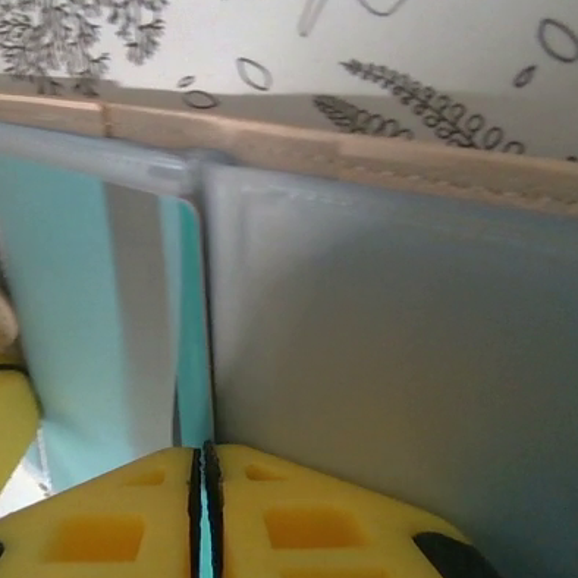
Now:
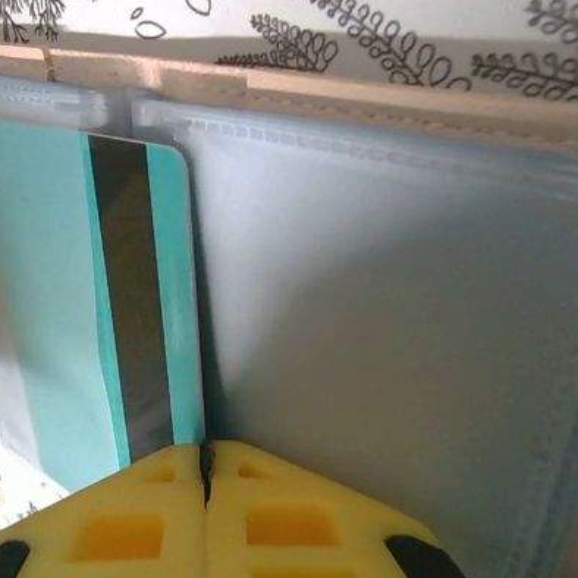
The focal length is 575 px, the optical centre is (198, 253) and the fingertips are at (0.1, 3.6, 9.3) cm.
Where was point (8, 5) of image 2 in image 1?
[44, 61]
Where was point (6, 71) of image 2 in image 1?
[57, 125]
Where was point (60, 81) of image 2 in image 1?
[118, 138]
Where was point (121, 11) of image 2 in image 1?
[168, 77]
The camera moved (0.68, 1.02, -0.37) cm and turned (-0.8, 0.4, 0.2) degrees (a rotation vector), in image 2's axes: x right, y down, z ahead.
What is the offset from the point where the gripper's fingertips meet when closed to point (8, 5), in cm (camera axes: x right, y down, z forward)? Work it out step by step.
Same point in image 1: (44, 61)
Lens distortion: small
Without the rotation = (44, 61) rotated by (0.8, -0.4, -0.2) degrees = (38, 52)
Disparity in y = 52 - 5 = 47 px
Pixels from centre = 52 - 253 = -201 px
Depth = (focal length · move down - pixels from centre · move ahead) / disparity = (575 · 1.02 - (-201) · (-0.37)) / 47 = (586.5 - 74.37) / 47 = 512.13 / 47 = 10.9 cm
Right of the camera = (x - centre x) · depth / focal length = (8 - 198) · 10.9 / 575 = -3.6 cm
Down from the camera = (y - centre y) · depth / focal length = (5 - 253) · 10.9 / 575 = -4.7 cm
From the fingertips = (right, down, depth) - fingertips = (-3.6, -4.7, 10.9) - (0.1, 3.6, 9.3) = (-3.7, -8.3, 1.6) cm
Is that point where the fingertips would close? no
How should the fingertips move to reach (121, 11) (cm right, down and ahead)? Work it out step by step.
Same point in image 1: (168, 77)
Lens distortion: small
Without the rotation = (168, 77) rotated by (0.8, -0.4, -0.2) degrees = (163, 68)
Disparity in y = 68 - 11 = 57 px
Pixels from centre = 68 - 253 = -185 px
Depth = (focal length · move down - pixels from centre · move ahead) / disparity = (575 · 1.02 - (-185) · (-0.37)) / 57 = (586.5 - 68.45) / 57 = 518.05 / 57 = 9.1 cm
Right of the camera = (x - centre x) · depth / focal length = (121 - 198) · 9.1 / 575 = -1.2 cm
Down from the camera = (y - centre y) · depth / focal length = (11 - 253) · 9.1 / 575 = -3.8 cm
From the fingertips = (right, down, depth) - fingertips = (-1.2, -3.8, 9.1) - (0.1, 3.6, 9.3) = (-1.3, -7.4, -0.2) cm
Is that point where the fingertips would close? no
